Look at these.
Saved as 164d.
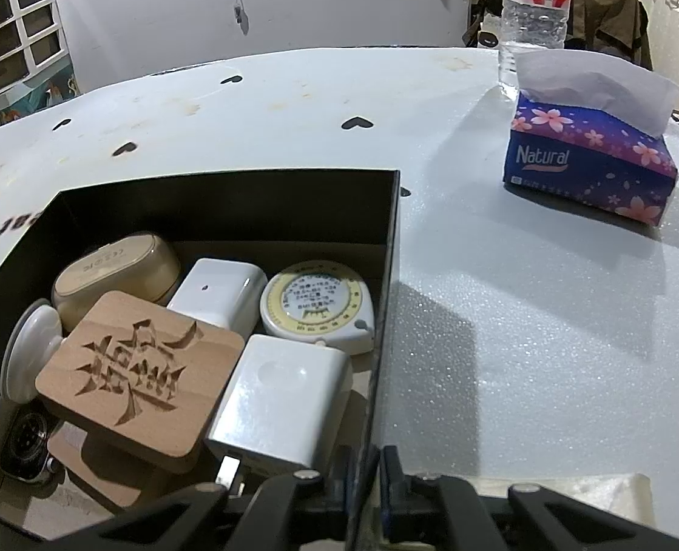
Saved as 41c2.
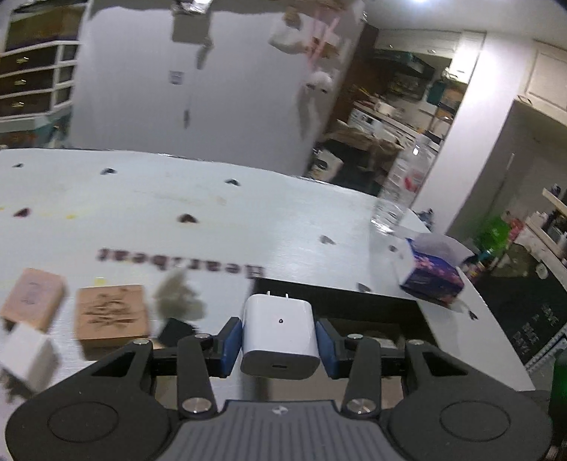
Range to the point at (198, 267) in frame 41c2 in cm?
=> approx. 33.1 cm
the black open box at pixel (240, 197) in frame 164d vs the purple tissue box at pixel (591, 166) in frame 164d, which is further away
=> the purple tissue box
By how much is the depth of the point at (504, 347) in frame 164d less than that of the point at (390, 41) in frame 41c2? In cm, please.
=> 223.4 cm
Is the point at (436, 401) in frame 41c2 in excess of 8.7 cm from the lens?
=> no
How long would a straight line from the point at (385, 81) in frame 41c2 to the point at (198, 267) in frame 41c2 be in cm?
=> approx. 355.2 cm
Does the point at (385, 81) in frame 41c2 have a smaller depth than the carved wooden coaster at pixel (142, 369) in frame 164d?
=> no
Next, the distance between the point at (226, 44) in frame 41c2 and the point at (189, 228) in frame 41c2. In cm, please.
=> approx. 90.8 cm
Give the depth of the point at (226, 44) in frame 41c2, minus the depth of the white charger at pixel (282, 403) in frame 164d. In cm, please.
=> 75.1 cm
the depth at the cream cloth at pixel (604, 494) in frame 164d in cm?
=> approx. 13.5 cm
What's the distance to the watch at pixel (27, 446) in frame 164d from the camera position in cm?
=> approx. 17.1 cm
